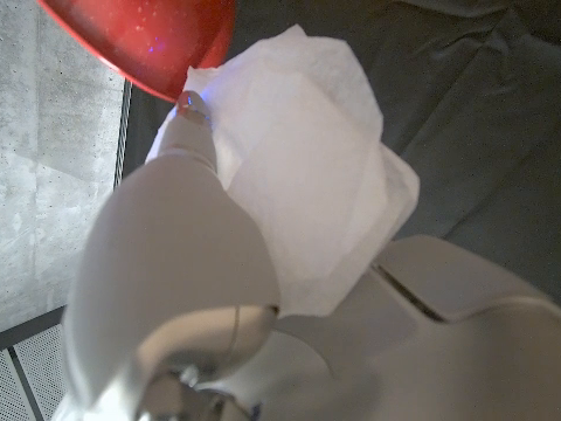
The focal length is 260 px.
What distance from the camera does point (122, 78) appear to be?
811 mm

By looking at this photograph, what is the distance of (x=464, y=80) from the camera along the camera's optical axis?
35.4 centimetres

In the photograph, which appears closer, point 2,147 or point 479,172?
point 479,172

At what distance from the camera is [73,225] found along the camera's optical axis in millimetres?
972

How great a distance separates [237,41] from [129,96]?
0.487m

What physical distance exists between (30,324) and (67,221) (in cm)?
59.0

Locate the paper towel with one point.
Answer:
(302, 176)

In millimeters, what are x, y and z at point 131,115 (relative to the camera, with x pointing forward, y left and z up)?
(792, 487, 285)

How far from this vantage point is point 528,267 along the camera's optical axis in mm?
348

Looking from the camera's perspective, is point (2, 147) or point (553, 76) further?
point (2, 147)

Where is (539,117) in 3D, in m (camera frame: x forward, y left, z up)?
(0.331, -0.276, 0.092)

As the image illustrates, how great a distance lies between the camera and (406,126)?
389 millimetres

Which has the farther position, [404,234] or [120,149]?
[120,149]

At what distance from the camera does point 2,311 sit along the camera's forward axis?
0.937 meters

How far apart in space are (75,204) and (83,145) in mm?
244

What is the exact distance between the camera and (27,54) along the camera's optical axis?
590 millimetres

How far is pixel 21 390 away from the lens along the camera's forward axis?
96.9 cm

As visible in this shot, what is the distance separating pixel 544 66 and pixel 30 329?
1.778 meters
